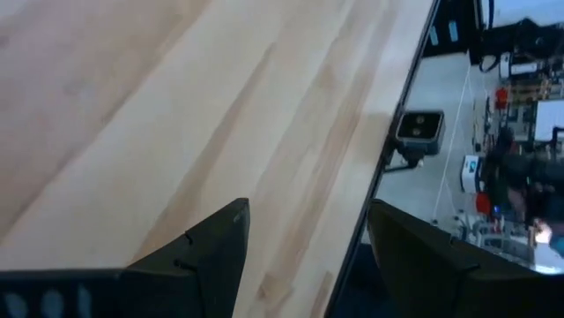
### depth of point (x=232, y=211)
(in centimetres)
9.1 centimetres.

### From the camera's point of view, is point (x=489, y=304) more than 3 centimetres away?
Yep.

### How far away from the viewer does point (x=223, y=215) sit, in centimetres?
8.8 centimetres.

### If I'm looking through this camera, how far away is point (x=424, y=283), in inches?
2.8 inches.

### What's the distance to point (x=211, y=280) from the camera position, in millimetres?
65 millimetres.

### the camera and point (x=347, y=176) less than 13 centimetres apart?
Nope.

